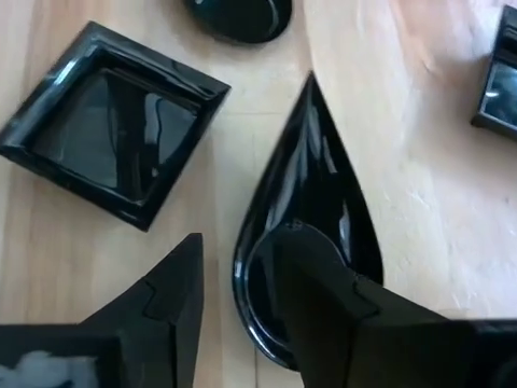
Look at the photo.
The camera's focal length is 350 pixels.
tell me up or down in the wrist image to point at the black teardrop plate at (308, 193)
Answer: Up.
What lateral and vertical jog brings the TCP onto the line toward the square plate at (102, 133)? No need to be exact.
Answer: 5 cm left; 3 cm up.
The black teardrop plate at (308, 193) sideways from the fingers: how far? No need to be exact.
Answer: 2 cm right.
